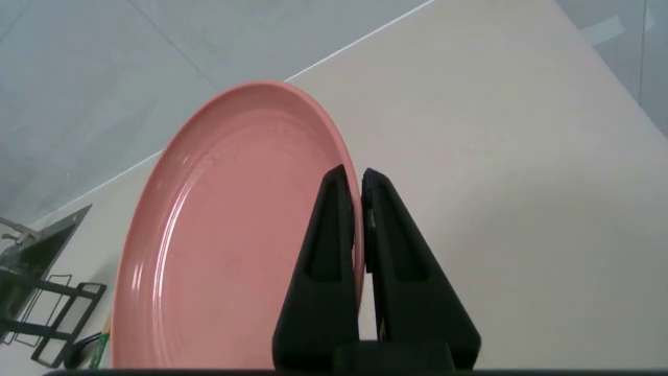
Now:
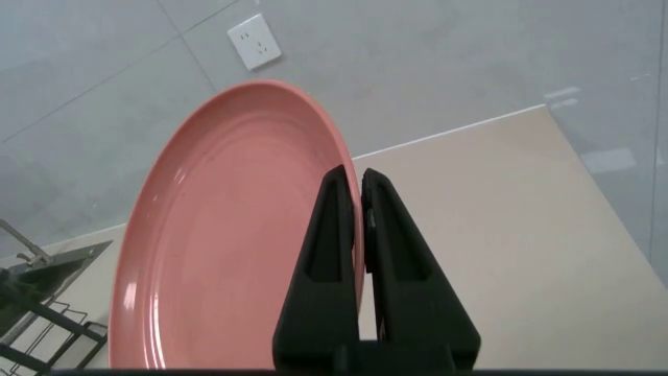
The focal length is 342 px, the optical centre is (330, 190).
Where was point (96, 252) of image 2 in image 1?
[79, 218]
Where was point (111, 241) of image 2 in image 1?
[90, 205]
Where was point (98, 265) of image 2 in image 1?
[84, 231]
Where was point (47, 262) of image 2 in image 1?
[36, 238]
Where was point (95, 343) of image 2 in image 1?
[90, 300]
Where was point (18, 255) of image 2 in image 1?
[3, 236]
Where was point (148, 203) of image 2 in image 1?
moved
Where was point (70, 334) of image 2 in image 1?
[67, 298]
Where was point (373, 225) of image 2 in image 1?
on the gripper
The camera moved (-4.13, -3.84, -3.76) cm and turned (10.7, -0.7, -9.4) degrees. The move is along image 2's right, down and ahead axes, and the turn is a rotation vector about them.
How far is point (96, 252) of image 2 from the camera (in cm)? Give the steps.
Same point in image 1: (79, 218)
Lens distortion: small
Corrected for the turn = (79, 218) rotated by (-10.7, 0.7, 9.4) degrees = (74, 241)
Shift in x = 74 - 96 = -22 px
Pixels from centre = 74 - 330 = -256 px
Depth = (focal length × move right - pixels from centre × move ahead) / shift = (342 × (-4.13) - (-256) × (-3.76)) / (-22) = (-1412.46 - 962.56) / (-22) = -2375.02 / (-22) = 108.0 cm
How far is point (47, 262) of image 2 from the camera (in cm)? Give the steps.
Same point in image 1: (36, 238)
Lens distortion: small
Corrected for the turn = (36, 238) rotated by (-10.7, 0.7, 9.4) degrees = (25, 254)
Shift in x = 25 - 47 = -22 px
Pixels from centre = 25 - 330 = -305 px
Depth = (focal length × move right - pixels from centre × move ahead) / shift = (342 × (-4.13) - (-305) × (-3.76)) / (-22) = (-1412.46 - 1146.8) / (-22) = -2559.26 / (-22) = 116.3 cm
